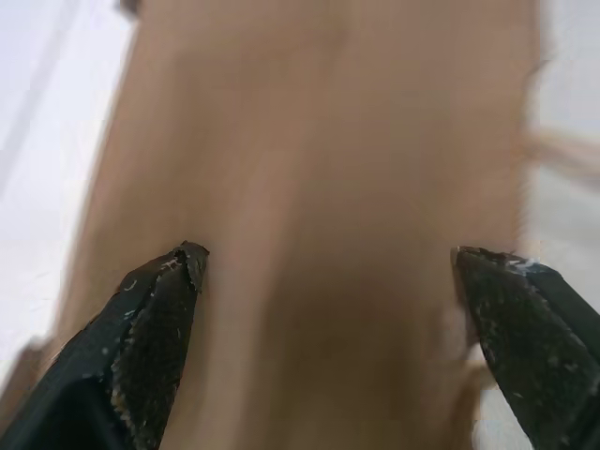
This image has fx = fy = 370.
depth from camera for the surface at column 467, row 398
8.7 cm
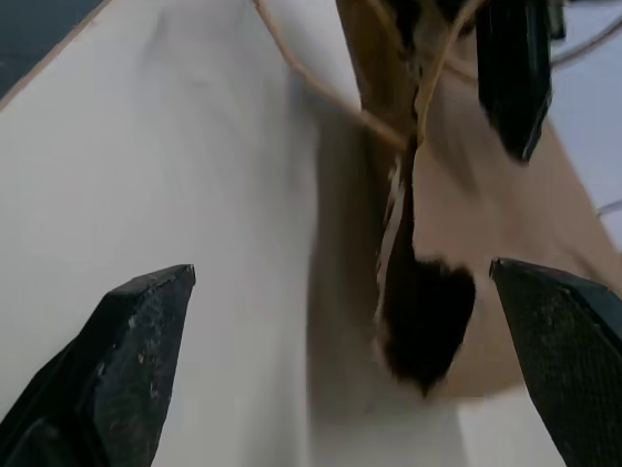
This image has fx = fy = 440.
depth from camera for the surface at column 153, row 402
7.5 cm
